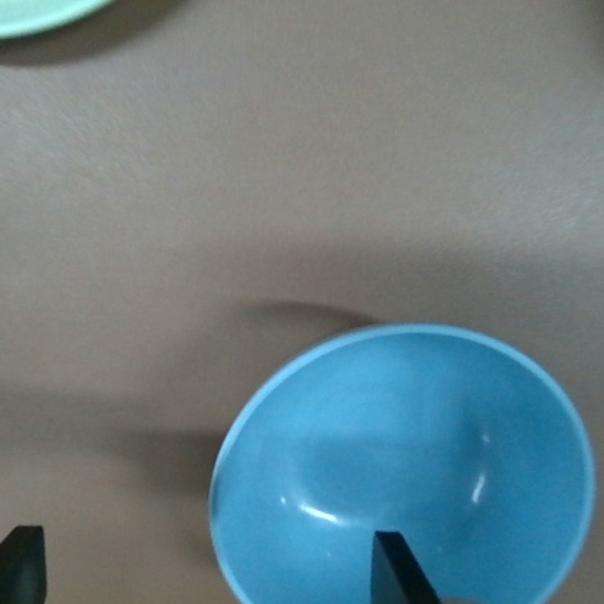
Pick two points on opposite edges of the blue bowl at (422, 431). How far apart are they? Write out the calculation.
Real size ≈ 13.9 cm
Opposite edges: (213, 536), (587, 440)
Size in the image = √((587 − 213)² + (536 − 440)²) = 386 px
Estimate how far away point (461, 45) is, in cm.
20.9
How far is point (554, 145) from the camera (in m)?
0.218
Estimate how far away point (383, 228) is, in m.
0.226
